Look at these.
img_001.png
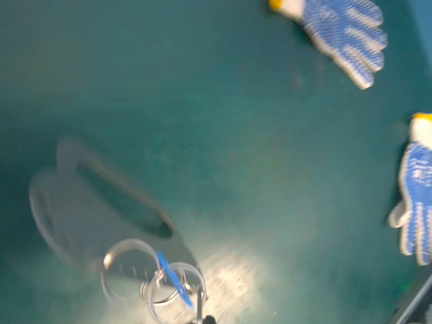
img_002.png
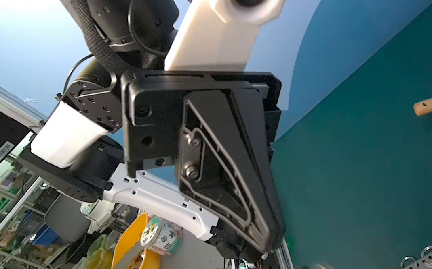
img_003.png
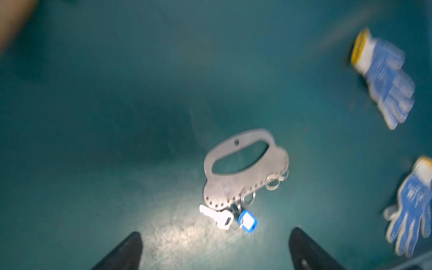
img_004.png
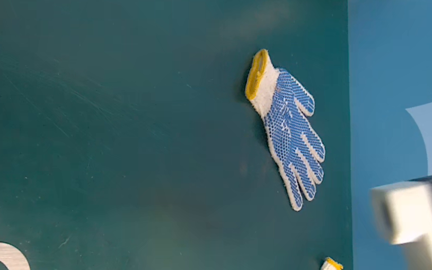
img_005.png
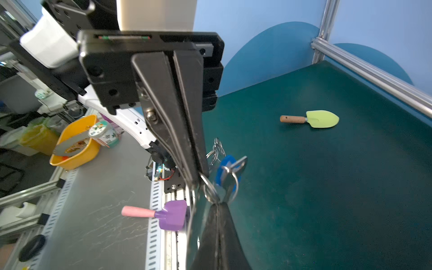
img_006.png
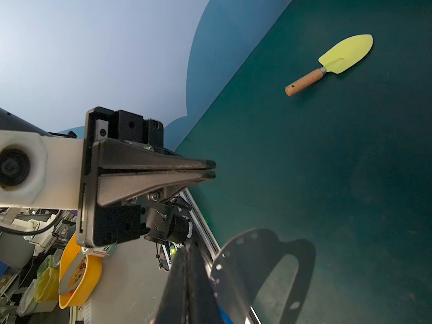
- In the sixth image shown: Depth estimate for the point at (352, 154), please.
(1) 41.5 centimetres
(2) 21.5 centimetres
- (1)
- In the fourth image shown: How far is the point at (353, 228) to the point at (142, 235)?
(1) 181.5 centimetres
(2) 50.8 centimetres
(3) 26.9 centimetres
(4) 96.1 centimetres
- (2)
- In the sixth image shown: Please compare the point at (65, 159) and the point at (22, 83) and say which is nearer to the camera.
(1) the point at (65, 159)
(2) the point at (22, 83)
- (1)
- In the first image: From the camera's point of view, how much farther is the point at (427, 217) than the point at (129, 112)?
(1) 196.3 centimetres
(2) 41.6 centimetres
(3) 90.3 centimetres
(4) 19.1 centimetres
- (4)
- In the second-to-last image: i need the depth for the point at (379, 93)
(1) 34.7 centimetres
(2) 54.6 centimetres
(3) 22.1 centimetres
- (2)
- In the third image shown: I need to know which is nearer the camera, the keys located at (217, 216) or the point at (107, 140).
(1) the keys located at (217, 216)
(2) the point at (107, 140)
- (2)
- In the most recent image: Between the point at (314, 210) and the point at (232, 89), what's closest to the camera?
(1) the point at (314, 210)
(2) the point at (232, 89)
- (1)
